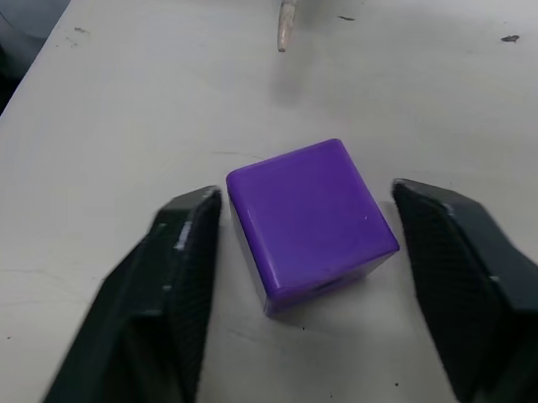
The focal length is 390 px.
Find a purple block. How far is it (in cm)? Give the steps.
Pixel: (316, 231)
Opposite edges: (244, 245), (373, 199)
Size in pixels = √((373 - 244)² + (245 - 199)²) = 137 px
Physical size ≈ 3.1 cm
Distance from the camera = focal length · physical size / size in pixels = 390 · 3.1 / 137 = 8.8 cm
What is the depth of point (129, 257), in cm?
7.4
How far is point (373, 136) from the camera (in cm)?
12.0
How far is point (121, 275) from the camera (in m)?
0.070
